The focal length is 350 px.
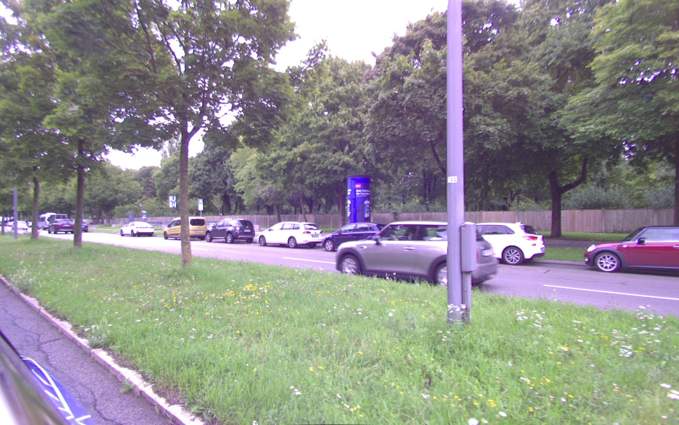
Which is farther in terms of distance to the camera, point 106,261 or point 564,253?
point 564,253

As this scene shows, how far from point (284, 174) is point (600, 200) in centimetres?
2526

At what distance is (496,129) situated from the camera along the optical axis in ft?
41.2

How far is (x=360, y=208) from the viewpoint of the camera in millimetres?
20468

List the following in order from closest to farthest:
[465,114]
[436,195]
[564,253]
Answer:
[465,114], [564,253], [436,195]

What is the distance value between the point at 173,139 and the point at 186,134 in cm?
55

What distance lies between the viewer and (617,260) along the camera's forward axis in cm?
1035

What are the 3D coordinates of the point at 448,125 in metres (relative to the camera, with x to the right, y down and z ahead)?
(1.16, -0.85, 3.58)

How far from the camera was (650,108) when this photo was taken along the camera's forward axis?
1083 cm

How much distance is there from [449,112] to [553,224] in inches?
817

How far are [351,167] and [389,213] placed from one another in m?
16.2

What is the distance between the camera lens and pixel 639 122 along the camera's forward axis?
36.8 feet

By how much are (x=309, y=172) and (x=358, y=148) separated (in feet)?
12.5

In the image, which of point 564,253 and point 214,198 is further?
point 214,198

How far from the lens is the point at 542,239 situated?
12288mm

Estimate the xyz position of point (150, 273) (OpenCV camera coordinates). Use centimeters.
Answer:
(-411, 135, 792)

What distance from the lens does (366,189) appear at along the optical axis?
20.6 m

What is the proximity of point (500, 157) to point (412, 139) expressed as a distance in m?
5.06

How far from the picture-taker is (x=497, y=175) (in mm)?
21728

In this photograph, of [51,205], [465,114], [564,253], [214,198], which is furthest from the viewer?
[51,205]

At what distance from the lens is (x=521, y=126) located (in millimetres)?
16437

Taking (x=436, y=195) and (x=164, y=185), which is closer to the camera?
(x=436, y=195)

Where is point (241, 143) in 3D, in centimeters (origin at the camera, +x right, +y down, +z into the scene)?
(-210, -149, 796)
